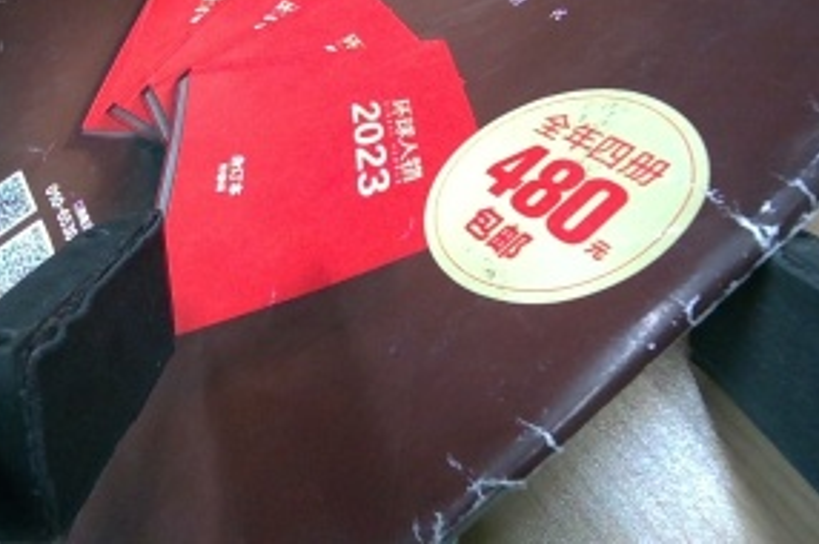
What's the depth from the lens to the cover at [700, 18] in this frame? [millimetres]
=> Looking through the camera, the cover at [700, 18] is about 100 millimetres away.
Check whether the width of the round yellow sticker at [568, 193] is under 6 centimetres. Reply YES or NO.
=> YES
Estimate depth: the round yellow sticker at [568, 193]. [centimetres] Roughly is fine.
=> From where the picture was taken, the round yellow sticker at [568, 193] is about 9 centimetres away.
